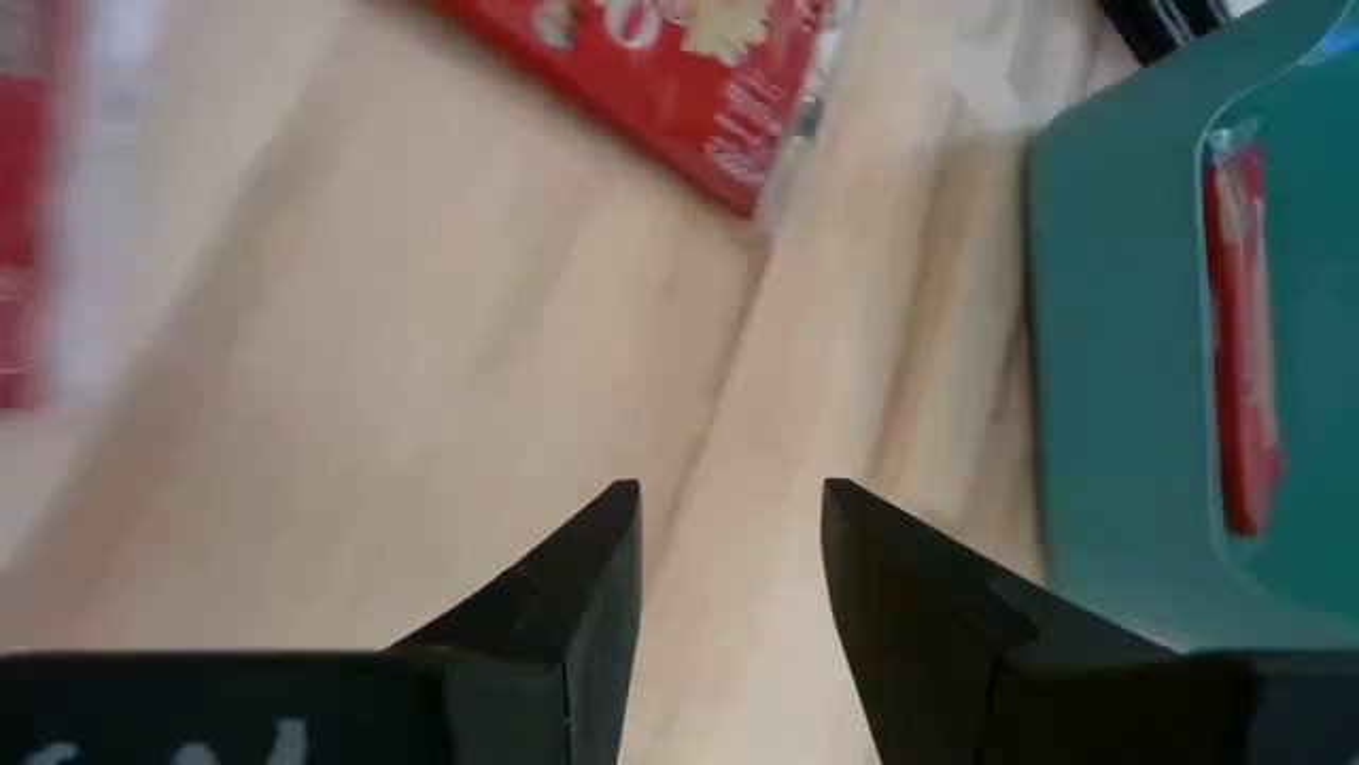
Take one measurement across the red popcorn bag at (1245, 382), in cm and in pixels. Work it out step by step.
Real size ≈ 17.1 cm
Edges: (1229, 131), (1256, 534)
Apparent size = √((1256 − 1229)² + (534 − 131)²) = 404 px
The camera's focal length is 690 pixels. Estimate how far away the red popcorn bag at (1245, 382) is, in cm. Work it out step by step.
Depth = focal length × real size ÷ apparent size = 690 × 17.1 ÷ 404 = 29.2 cm
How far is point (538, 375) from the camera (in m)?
0.19
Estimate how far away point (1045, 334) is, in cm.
30.7
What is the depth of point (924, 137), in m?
0.28
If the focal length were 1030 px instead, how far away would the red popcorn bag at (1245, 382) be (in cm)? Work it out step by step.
Depth = focal length × real size ÷ apparent size = 1030 × 17.1 ÷ 404 = 43.6 cm
